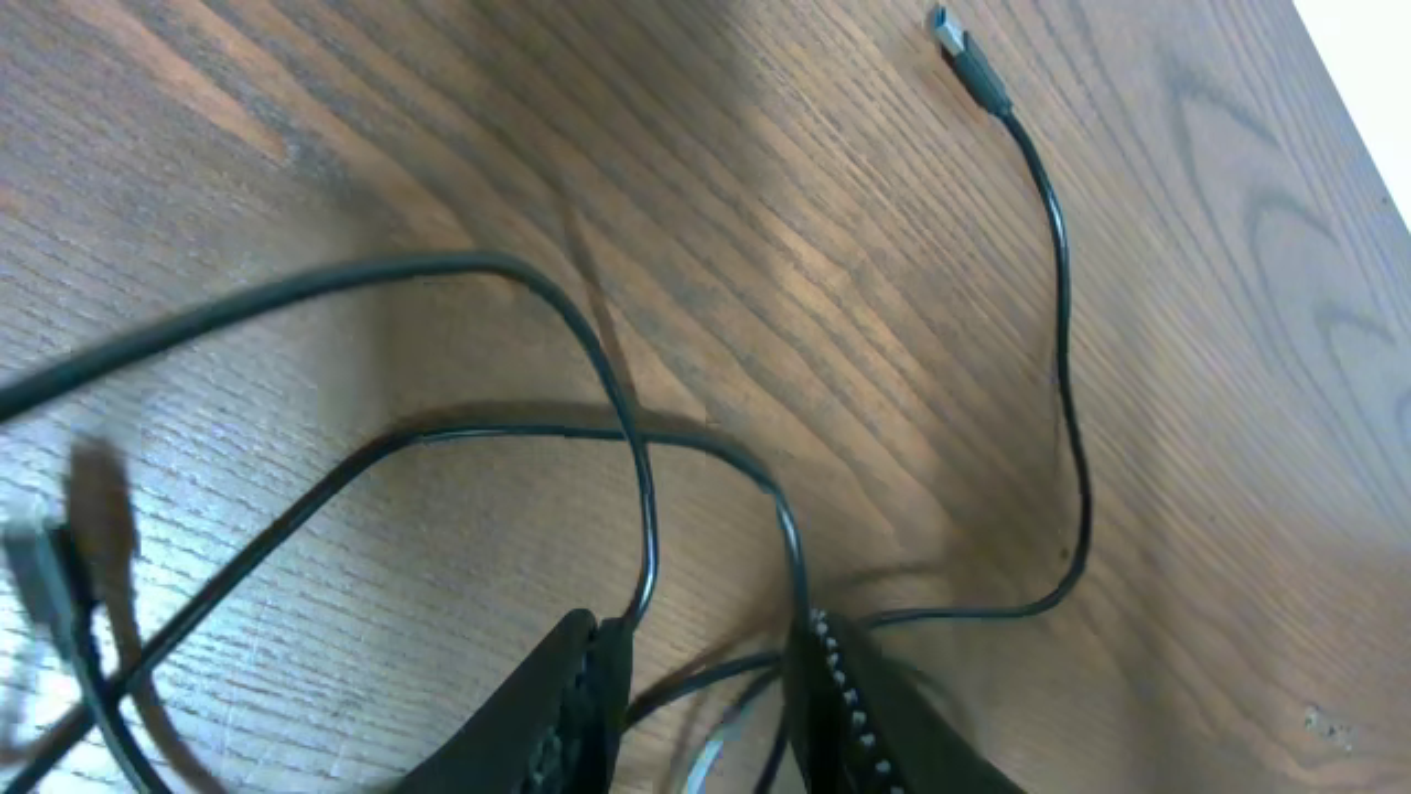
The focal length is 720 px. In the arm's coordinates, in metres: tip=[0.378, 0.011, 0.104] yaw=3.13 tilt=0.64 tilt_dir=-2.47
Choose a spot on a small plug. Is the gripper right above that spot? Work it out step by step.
Small plug: pixel (966, 58)
Going straight down, the gripper lands at: (498, 498)
Offset right in the image ≈ 0.167 m
Offset up in the image ≈ 0.147 m
Image right, in the arm's axes = (cos(yaw), sin(yaw)) = (cos(3.13), sin(3.13)) = (-1.000, 0.012)
Image up, in the arm's axes = (-sin(yaw), cos(yaw)) = (-0.012, -1.000)
Move = offset right × image right + offset up × image up = 0.167 × (-1.000, 0.012) + 0.147 × (-0.012, -1.000) = (-0.169, -0.145) m
Goal = tip + move = (0.378, 0.011) + (-0.169, -0.145) = (0.209, -0.134) m
Distance to move = √((-0.169)² + (-0.145)²) = 0.223 m
Lined up (within 0.02 m)? 0.223 ≥ 0.02, so no
